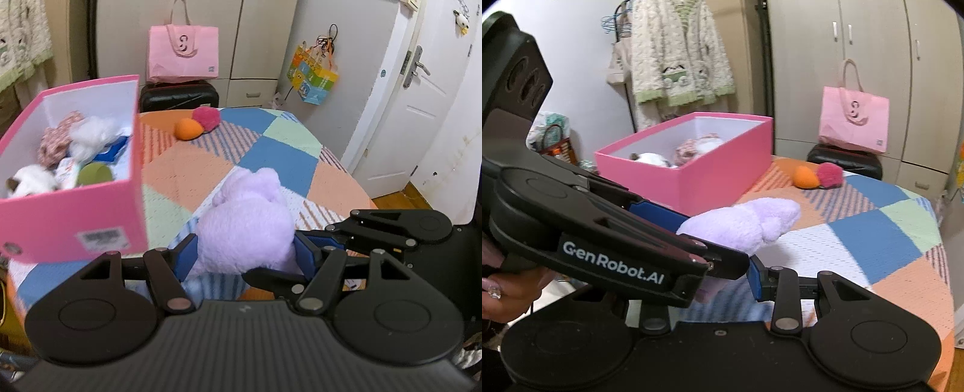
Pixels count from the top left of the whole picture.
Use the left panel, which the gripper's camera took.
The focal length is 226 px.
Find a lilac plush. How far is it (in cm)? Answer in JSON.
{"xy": [250, 223], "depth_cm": 14.8}
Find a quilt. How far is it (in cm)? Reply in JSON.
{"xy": [283, 151], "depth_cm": 42.5}
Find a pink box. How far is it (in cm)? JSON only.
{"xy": [75, 217], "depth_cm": 15.3}
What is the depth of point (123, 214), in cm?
17.4
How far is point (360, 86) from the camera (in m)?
0.82
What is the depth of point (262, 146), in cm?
42.4
